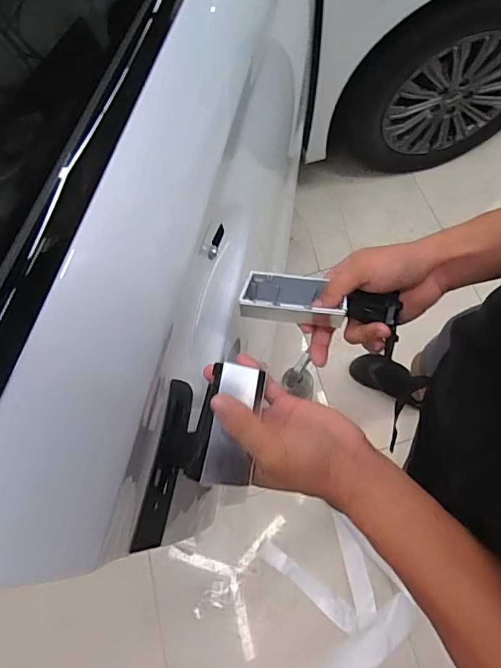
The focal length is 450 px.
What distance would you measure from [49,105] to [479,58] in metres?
1.476

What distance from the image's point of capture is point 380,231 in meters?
1.635

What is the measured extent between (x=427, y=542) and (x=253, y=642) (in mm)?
1109

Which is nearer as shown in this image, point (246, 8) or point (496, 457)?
point (496, 457)

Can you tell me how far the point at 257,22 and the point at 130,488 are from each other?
102.9 centimetres

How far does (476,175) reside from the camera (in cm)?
161.8

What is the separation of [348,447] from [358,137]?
1247 mm

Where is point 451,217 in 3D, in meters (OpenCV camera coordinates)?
(0.795, -0.464, 1.679)

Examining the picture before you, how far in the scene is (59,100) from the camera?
63.24 inches

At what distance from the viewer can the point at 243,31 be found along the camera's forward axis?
97.2 cm

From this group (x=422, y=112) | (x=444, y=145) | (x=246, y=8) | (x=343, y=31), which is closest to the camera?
(x=246, y=8)

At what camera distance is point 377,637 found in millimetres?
1201

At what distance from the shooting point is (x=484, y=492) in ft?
1.297

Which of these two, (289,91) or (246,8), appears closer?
(246,8)

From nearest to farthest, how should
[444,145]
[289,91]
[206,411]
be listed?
[206,411] → [289,91] → [444,145]

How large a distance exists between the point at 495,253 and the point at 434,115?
120.7 centimetres

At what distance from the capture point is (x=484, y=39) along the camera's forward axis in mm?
1070

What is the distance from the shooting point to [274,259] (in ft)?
5.166

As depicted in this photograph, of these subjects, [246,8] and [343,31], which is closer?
[246,8]

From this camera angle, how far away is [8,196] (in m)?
1.319

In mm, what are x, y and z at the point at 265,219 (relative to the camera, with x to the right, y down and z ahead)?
(52, -406, 1529)

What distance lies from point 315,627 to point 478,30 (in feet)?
5.228

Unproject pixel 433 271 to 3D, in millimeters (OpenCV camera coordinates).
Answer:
(171, -60, 407)
